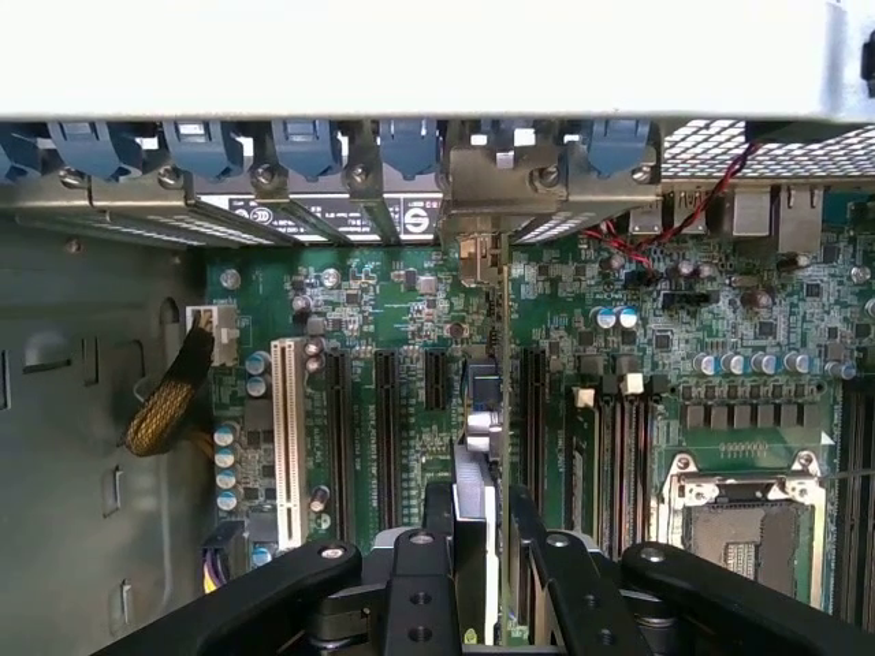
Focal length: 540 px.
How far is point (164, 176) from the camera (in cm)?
11.1
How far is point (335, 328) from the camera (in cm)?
22.6
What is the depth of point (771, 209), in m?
0.20
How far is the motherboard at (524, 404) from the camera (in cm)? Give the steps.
Real span: about 27.5 cm
Edges: (213, 404), (845, 404)
Apparent span = 845 - 213 = 632 px
Distance = focal length * real span / apparent span = 540 * 27.5 / 632 = 23.5 cm
